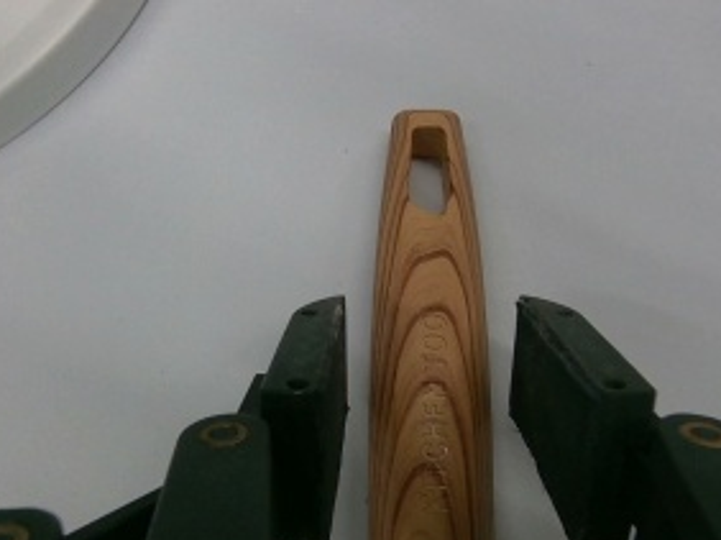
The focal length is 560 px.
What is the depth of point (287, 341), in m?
0.084
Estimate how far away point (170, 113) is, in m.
0.140
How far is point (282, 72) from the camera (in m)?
0.143
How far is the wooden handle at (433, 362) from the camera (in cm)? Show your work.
Real size ≈ 2.0 cm
Edge pixels: (372, 362), (487, 362)
Apparent size = 487 - 372 = 115 px
Distance from the camera = focal length · real size / apparent size = 560 · 2.0 / 115 = 9.7 cm
